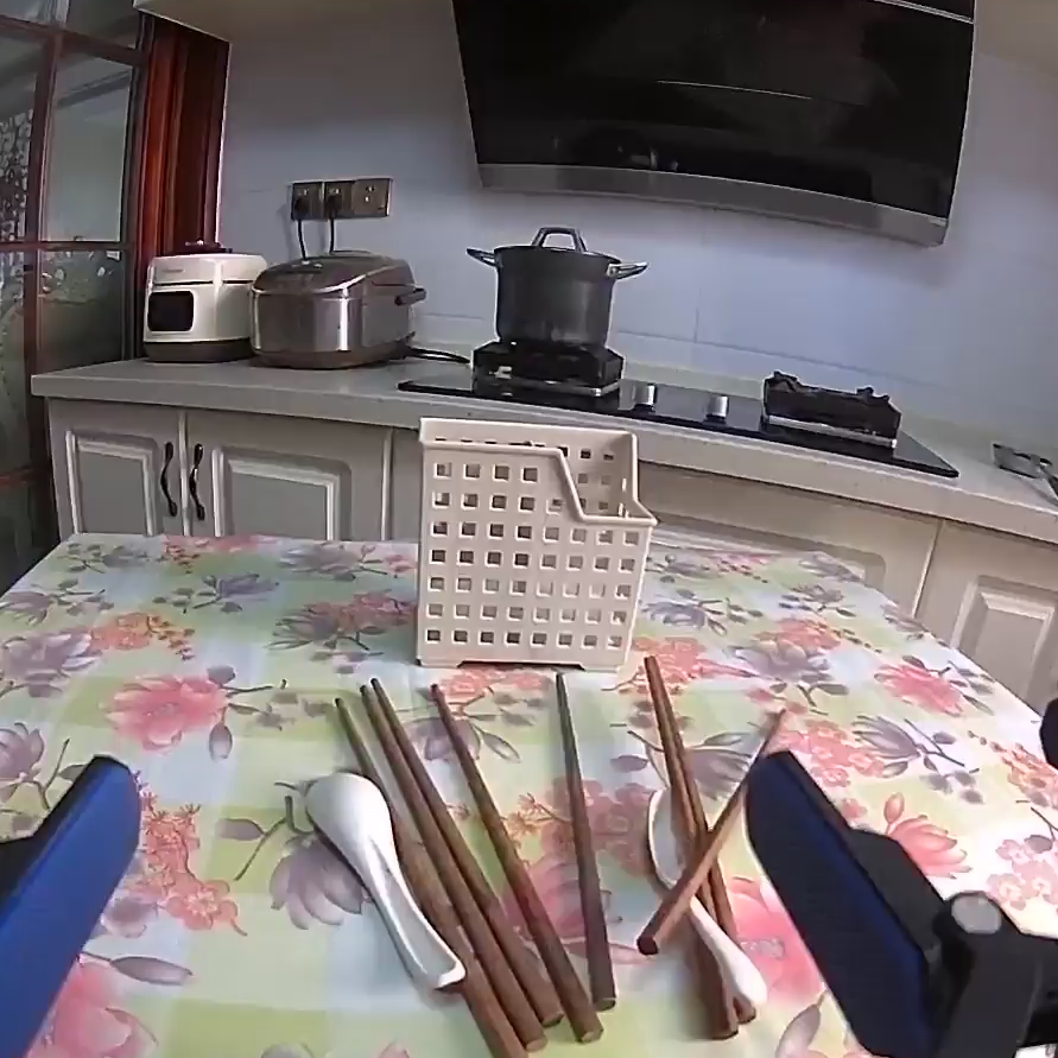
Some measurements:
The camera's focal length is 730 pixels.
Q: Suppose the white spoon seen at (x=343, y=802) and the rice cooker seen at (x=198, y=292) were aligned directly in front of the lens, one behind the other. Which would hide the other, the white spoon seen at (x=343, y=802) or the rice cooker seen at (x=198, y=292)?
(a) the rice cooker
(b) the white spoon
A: b
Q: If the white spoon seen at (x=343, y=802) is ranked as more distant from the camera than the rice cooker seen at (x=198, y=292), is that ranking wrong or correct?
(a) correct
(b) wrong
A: b
